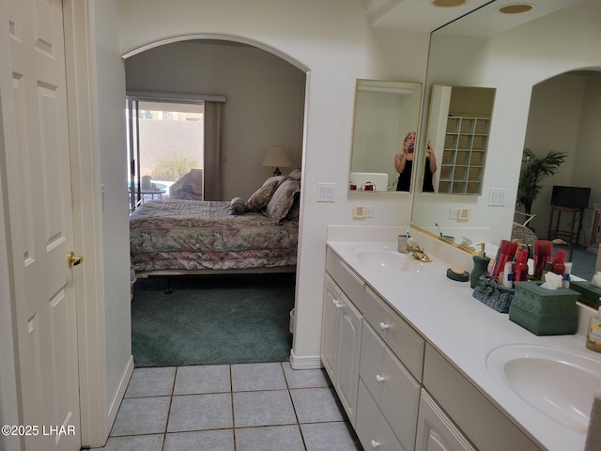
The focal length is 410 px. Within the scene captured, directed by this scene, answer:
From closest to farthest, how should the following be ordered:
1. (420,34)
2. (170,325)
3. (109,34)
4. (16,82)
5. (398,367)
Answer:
(16,82), (398,367), (109,34), (420,34), (170,325)

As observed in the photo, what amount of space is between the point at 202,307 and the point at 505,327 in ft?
9.19

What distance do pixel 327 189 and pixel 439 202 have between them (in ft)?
2.22

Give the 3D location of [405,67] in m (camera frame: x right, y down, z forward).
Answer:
(0.64, -0.97, 2.53)

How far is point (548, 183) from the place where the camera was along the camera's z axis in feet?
5.45

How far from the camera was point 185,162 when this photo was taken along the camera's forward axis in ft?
20.6

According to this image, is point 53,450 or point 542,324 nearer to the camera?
point 542,324

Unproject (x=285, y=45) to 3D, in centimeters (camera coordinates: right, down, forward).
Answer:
(-9, -104, 238)

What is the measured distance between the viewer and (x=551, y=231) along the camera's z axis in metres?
1.64

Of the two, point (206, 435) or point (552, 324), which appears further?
point (206, 435)

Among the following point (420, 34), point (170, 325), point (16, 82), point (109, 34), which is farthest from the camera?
point (170, 325)

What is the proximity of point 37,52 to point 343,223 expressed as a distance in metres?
1.80

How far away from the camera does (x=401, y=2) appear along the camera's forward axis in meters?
2.06

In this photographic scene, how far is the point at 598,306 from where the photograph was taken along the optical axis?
4.48ft

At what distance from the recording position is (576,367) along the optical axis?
46.8 inches

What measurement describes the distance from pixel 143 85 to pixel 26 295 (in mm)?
5120

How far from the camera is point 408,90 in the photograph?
100 inches

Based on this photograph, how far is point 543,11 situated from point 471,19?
49 centimetres

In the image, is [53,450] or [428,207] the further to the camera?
[428,207]

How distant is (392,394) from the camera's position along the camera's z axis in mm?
1592

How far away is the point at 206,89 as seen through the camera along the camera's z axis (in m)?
5.95

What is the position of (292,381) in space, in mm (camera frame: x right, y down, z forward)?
(-51, 986, 2611)

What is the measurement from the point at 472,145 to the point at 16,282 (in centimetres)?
206
